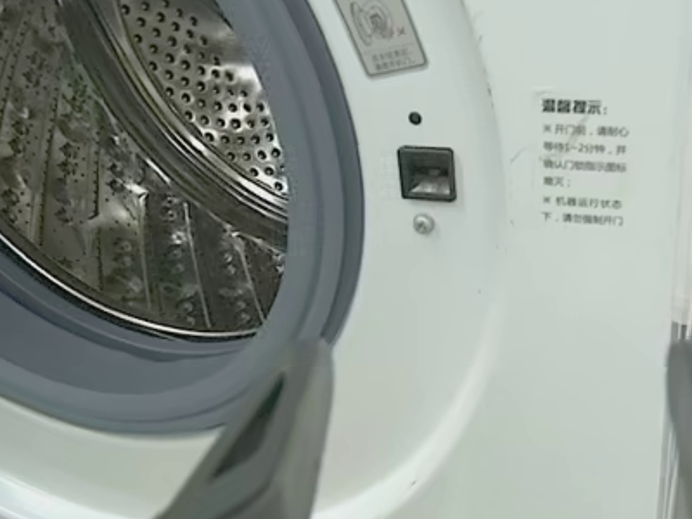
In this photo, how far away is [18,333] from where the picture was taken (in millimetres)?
546

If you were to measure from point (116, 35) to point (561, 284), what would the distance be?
659 mm

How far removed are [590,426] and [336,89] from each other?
175 millimetres

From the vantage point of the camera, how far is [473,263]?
0.35 metres

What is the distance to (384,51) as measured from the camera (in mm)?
329

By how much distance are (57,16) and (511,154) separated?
629 mm

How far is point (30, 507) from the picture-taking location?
0.56m

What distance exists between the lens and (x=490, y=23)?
286 mm

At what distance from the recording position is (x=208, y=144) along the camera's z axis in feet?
2.48

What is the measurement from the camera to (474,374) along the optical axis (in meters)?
0.37

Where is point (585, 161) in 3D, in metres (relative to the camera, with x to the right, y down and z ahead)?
(0.084, -0.035, 0.295)

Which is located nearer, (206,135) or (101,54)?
(206,135)

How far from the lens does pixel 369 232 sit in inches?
14.72

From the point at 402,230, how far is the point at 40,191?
486 millimetres

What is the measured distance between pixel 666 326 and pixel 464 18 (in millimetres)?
137

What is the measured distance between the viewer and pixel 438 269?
36.6 centimetres

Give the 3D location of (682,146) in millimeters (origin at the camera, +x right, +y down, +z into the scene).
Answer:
(115, -40, 282)

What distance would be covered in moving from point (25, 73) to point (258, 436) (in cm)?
74.8

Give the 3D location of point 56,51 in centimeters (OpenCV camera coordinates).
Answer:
(-25.3, -18.4, 81.8)
